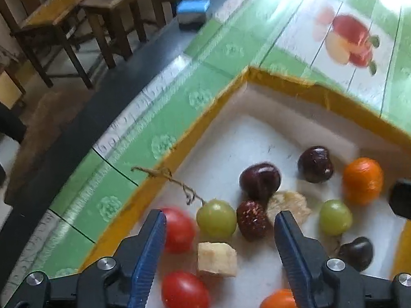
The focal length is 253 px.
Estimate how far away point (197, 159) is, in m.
0.205
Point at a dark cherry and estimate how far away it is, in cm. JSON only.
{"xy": [356, 252], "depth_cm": 15.1}
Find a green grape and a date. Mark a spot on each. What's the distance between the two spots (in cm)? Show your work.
Green grape: at (216, 219), depth: about 16.2 cm
Date: at (253, 221), depth: about 16.5 cm
Gap across the image: about 2.5 cm
Depth gap = 16.5 - 16.2 = 0.3 cm
Distance = sqrt(gap across the image^2 + depth gap^2) = sqrt(2.5^2 + 0.3^2) = 2.5 cm
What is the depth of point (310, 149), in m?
0.188
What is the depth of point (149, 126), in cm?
21.2
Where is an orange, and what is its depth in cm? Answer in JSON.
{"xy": [363, 180], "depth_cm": 16.7}
